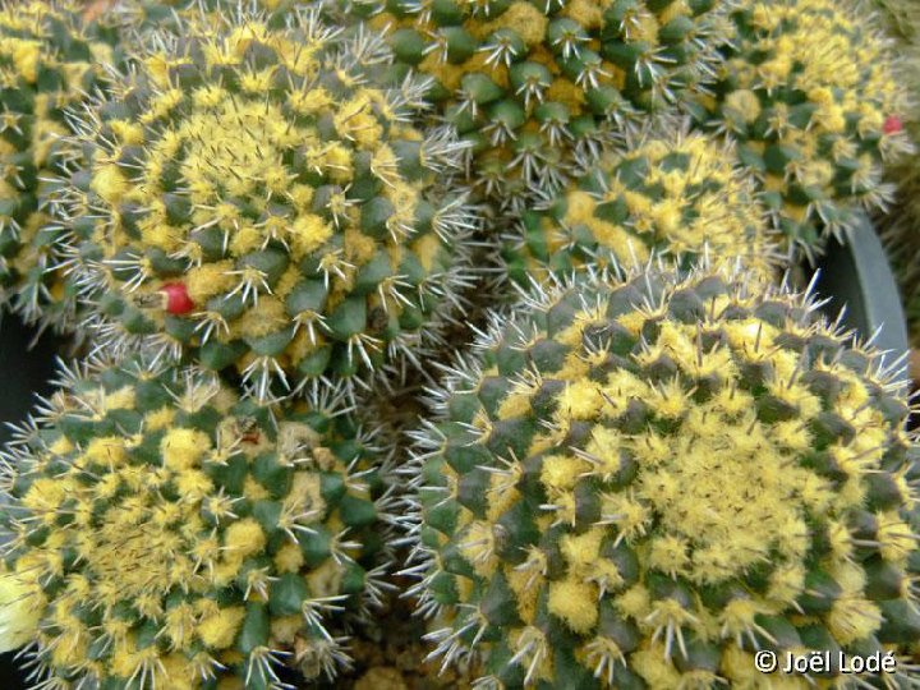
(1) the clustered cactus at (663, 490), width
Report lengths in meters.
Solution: 0.084m
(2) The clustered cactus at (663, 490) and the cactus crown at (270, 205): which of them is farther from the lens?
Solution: the cactus crown
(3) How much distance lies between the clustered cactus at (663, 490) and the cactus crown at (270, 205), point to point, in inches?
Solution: 3.7in
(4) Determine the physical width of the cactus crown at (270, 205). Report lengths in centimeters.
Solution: 8.1cm
